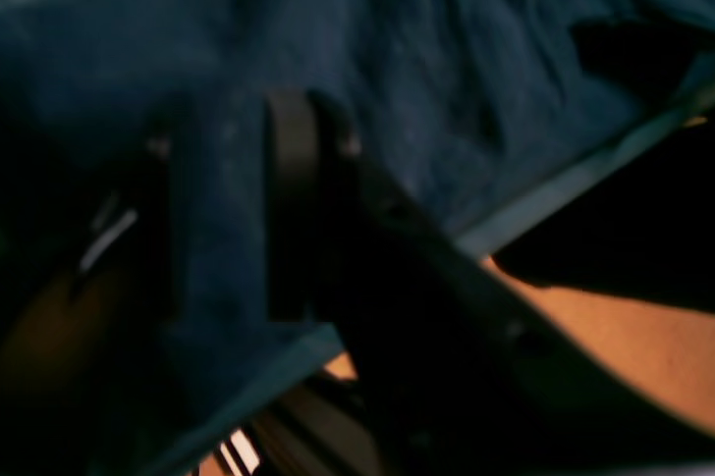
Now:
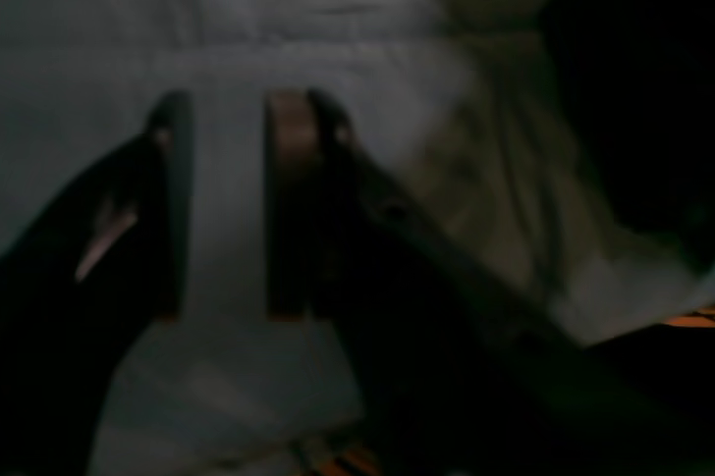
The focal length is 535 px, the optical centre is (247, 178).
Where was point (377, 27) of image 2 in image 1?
out of view
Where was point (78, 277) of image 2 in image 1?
on the gripper
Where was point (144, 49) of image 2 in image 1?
out of view
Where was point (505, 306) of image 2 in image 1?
on the gripper
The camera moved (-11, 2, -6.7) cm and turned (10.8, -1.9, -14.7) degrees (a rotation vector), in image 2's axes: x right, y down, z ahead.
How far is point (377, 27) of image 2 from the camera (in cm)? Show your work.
Same point in image 1: out of view, so can't triangulate
Depth by eye ≈ 25.6 cm
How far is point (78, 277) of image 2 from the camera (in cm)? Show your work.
Same point in image 1: it moves with the camera, so can't triangulate
Depth by eye ≈ 7.2 cm
